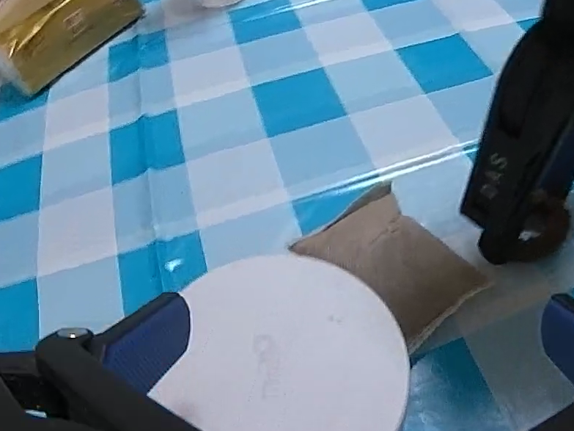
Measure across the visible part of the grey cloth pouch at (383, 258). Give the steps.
True size ≈ 7.7 cm
Edge pixels: (339, 217), (446, 317)
Apparent size = sqrt((446 - 339)^2 + (317 - 217)^2) = 146 px
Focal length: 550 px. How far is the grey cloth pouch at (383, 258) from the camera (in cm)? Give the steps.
Distance from the camera = focal length * true size / apparent size = 550 * 7.7 / 146 = 29.0 cm
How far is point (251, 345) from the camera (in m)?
0.19
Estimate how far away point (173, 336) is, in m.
0.13
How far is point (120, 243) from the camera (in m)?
0.30
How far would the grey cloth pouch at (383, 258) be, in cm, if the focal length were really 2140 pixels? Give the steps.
Distance from the camera = focal length * true size / apparent size = 2140 * 7.7 / 146 = 112.9 cm
